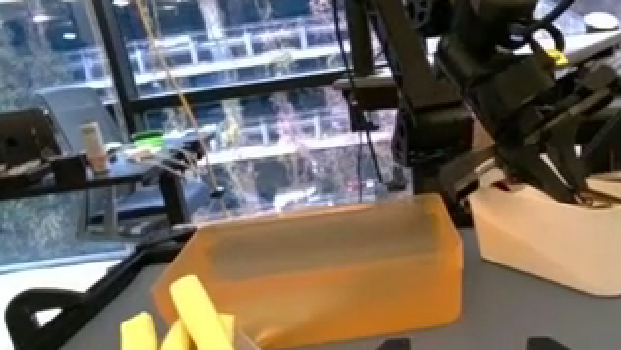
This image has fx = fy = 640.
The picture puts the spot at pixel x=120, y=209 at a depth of 3.3 metres.
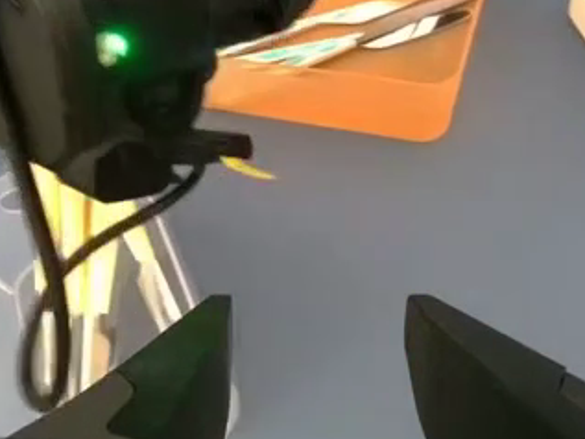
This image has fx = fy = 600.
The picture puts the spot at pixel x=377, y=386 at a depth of 0.3 metres.
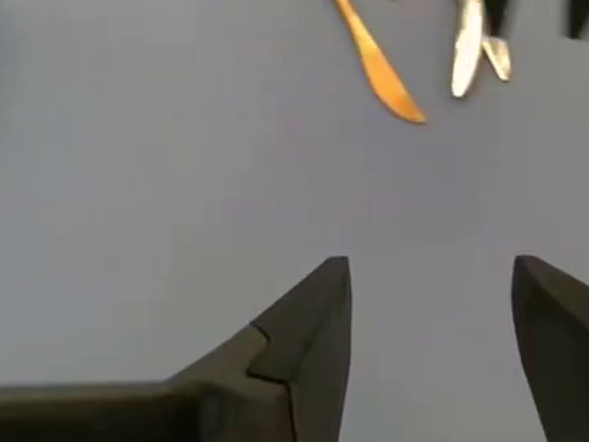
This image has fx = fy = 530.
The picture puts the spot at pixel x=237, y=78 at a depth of 0.3 metres.
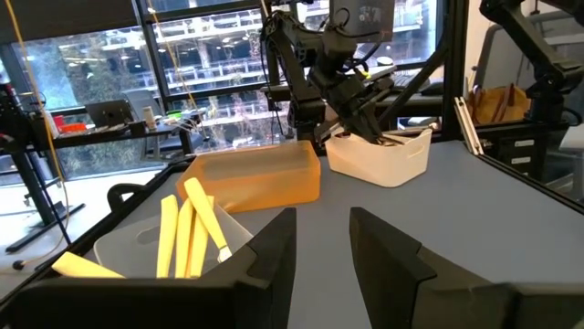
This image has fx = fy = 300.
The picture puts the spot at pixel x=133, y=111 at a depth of 2.3 metres.
